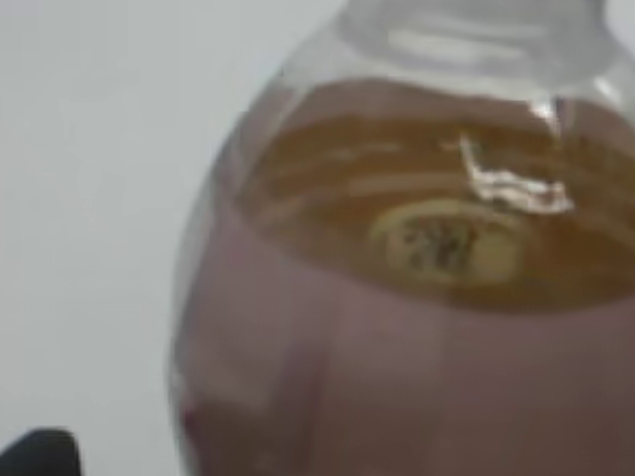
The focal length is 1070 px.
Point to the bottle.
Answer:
(457, 391)

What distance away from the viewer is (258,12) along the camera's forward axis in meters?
0.554

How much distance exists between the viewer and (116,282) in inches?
14.12

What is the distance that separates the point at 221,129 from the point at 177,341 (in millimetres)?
144

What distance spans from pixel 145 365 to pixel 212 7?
0.908ft

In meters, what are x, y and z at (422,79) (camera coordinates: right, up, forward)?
(0.048, 0.073, 0.487)

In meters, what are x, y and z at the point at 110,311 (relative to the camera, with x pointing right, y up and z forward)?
(-0.064, -0.023, 0.346)

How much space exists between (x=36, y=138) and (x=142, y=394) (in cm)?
16.0

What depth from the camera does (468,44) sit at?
523mm

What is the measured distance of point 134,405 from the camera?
1.019 ft

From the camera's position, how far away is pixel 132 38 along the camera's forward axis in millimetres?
521

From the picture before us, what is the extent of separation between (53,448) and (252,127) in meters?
0.337

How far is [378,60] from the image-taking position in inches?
19.89

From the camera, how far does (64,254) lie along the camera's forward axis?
0.372 metres

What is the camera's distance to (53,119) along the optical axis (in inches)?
17.73
